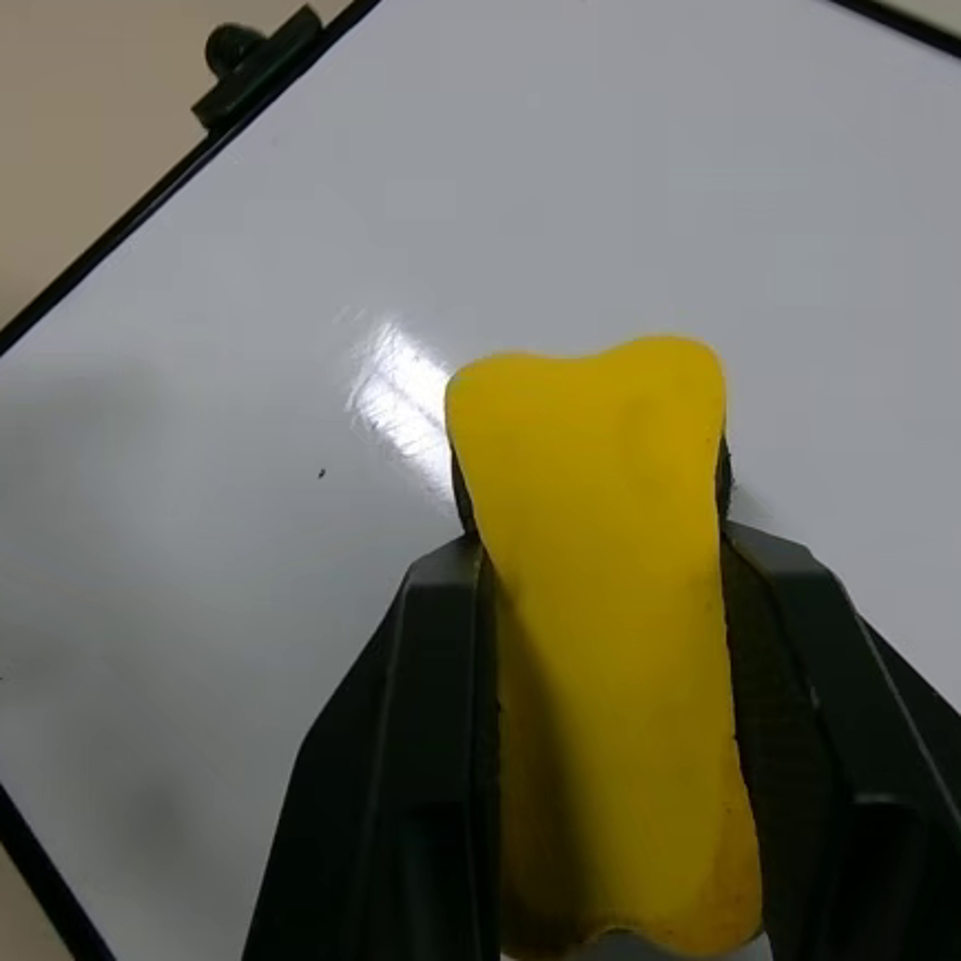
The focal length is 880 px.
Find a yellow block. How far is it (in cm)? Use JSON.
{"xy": [610, 616], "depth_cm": 9.2}
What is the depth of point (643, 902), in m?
0.083
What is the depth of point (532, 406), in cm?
10.3
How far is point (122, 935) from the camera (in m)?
0.109
